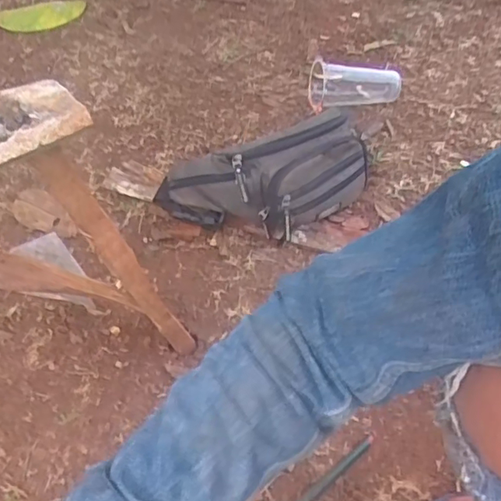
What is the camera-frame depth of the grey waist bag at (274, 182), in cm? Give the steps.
Opposite edges: (171, 214), (365, 144)
Real span across the line of sight ≈ 30.1 cm
Apparent span = √((365 - 171)² + (214 - 144)²) = 206 px
Focal length ≈ 530 px
Distance from the camera = focal length × real span / apparent span = 530 × 30.1 / 206 = 77.4 cm
